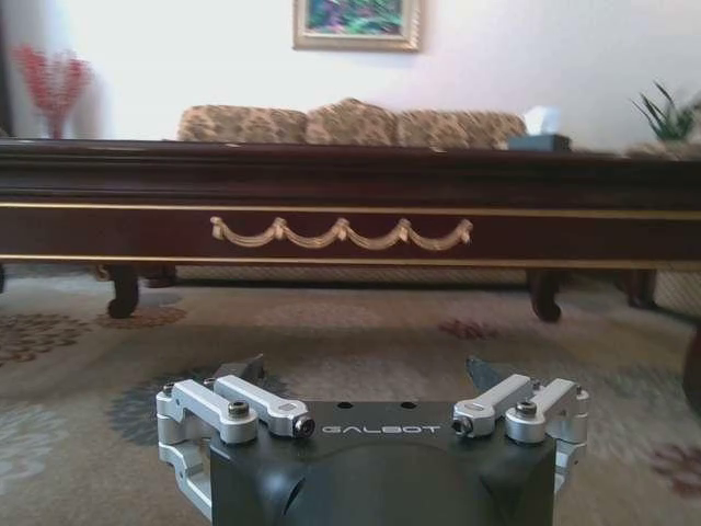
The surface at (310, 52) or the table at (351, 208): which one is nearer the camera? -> table at (351, 208)
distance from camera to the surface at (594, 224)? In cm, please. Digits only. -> 76.3
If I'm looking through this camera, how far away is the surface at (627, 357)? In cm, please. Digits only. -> 118.1
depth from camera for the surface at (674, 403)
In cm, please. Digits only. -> 90.9
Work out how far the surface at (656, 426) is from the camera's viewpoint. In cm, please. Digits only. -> 81.5
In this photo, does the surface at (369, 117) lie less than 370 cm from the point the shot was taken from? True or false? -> true
